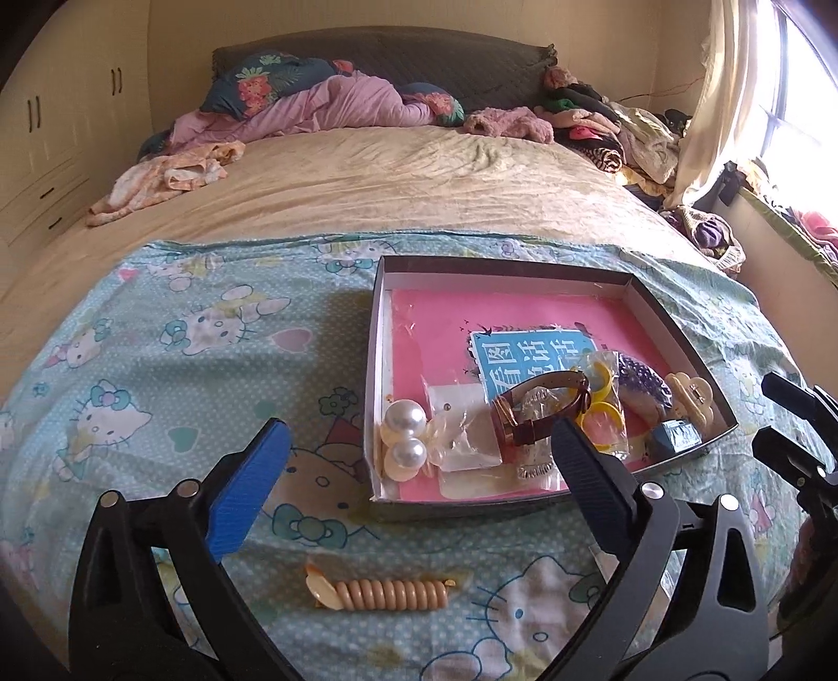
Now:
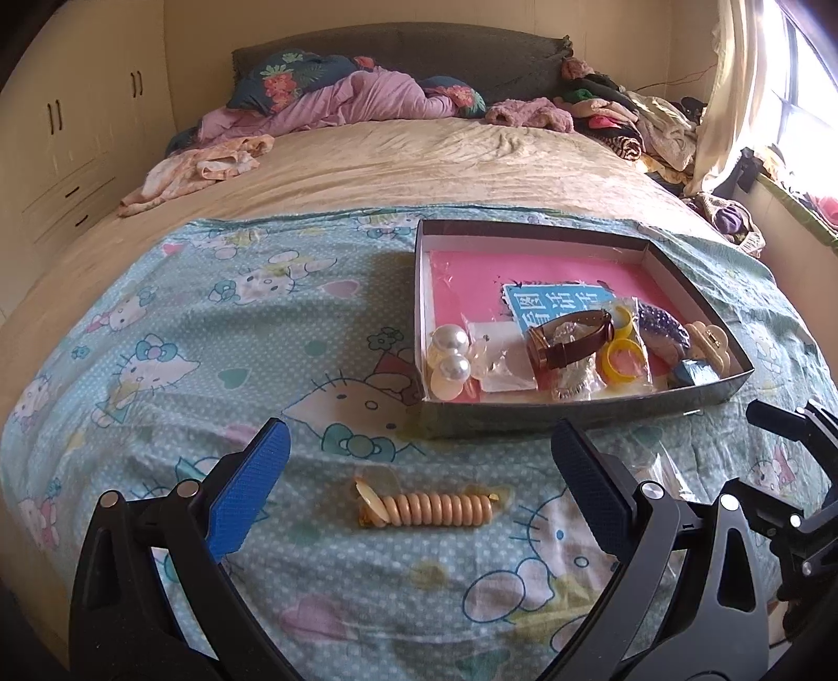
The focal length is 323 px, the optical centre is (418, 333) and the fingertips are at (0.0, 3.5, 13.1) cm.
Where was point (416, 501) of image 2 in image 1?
[369, 587]
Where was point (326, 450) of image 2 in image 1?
[276, 532]
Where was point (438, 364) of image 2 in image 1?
[391, 446]
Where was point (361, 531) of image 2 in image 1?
[317, 612]
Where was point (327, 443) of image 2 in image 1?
[278, 524]
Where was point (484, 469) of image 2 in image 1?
[440, 556]
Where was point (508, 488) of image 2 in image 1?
[466, 572]
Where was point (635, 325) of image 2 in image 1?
[613, 384]
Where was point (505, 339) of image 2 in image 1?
[468, 407]
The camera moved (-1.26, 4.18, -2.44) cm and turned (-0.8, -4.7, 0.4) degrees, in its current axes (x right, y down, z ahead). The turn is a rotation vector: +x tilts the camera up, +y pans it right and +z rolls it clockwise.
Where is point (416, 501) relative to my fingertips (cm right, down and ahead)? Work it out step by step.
In image 1: (369, 587)
Lens distortion: too large to triangulate
Estimated depth ≈ 15.4 cm
Right of the camera ≈ -0.1 cm
Down from the camera ≈ 8.8 cm
Offset = (right, down, depth) - fingertips = (-0.1, 8.8, 15.4) - (0.0, 3.5, 13.1) = (-0.1, 5.3, 2.3) cm
If I closed now, would that point be between the fingertips? no
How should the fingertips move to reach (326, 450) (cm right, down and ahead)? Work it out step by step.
In image 1: (276, 532)
Lens distortion: too large to triangulate
Estimated depth ≈ 17.4 cm
Right of the camera ≈ -5.4 cm
Down from the camera ≈ 6.8 cm
Offset = (right, down, depth) - fingertips = (-5.4, 6.8, 17.4) - (0.0, 3.5, 13.1) = (-5.4, 3.3, 4.3) cm
If I closed now, would that point be between the fingertips? no
